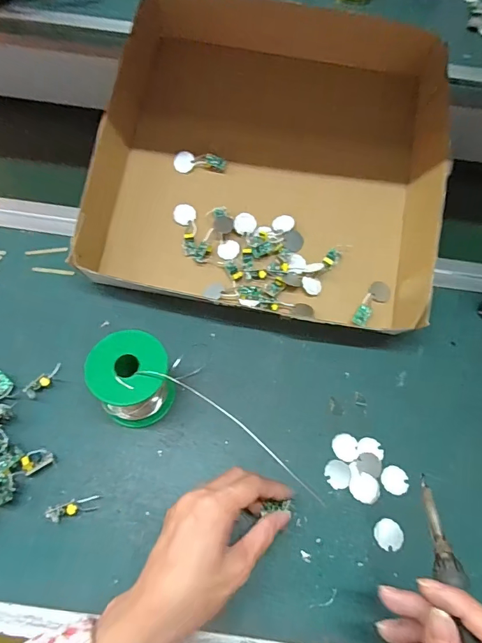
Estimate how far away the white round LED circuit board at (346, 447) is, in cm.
39.9
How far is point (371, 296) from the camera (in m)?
0.46
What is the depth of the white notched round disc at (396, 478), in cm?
38.9
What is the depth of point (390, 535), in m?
0.36
